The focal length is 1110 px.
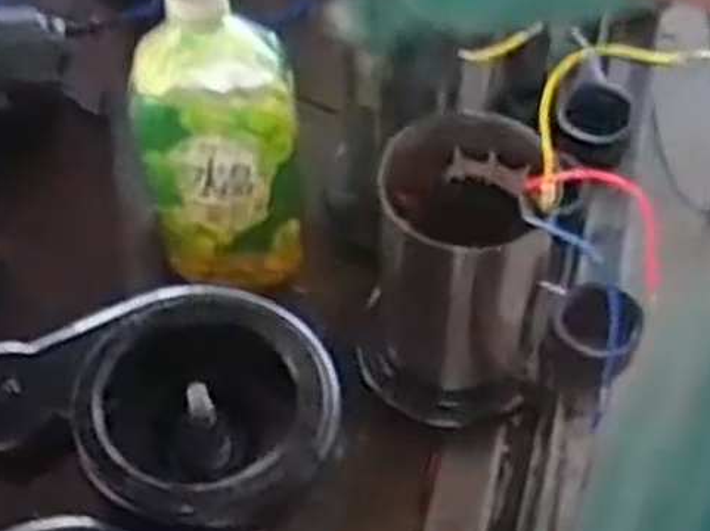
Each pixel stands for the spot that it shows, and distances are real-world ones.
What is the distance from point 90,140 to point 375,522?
34.1 centimetres

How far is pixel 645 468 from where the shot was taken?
2.093 feet

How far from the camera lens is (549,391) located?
654mm

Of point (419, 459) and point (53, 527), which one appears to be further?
point (419, 459)

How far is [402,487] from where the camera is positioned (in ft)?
2.13

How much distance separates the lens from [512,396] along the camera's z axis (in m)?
0.65

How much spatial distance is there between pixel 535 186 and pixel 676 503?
21.4 centimetres

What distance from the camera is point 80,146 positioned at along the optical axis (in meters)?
0.78

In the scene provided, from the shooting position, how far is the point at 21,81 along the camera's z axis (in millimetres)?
756

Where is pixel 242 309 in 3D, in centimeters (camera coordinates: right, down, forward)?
(-5.1, 2.0, 50.5)

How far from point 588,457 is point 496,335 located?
9.6cm

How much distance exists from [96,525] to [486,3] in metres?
0.26

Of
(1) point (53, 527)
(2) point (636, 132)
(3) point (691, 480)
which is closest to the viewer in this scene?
(1) point (53, 527)

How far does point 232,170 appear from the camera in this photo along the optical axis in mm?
652

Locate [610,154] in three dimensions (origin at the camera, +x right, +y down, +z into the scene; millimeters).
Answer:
(170, -73, 753)

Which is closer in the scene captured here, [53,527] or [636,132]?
[53,527]

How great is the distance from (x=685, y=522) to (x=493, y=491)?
0.361 ft

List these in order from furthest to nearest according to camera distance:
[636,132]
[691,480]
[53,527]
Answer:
[636,132] > [691,480] > [53,527]

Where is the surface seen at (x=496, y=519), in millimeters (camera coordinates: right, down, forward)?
(82, 147, 631)

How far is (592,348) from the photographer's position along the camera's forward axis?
2.143ft

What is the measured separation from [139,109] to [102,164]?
0.17 m

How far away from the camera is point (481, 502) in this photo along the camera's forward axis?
63.7 cm

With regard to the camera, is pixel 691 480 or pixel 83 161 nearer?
pixel 691 480
